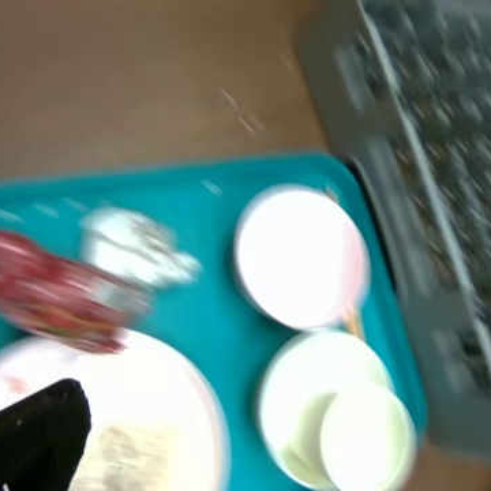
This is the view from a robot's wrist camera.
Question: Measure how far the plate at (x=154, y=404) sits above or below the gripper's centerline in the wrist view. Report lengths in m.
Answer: 0.180 meters down relative to the gripper axis.

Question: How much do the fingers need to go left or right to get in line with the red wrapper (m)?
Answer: About 0.167 meters left.

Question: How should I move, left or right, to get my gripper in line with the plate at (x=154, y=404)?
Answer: Left.

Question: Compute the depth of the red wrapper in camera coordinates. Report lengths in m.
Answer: It's about 0.308 meters away.

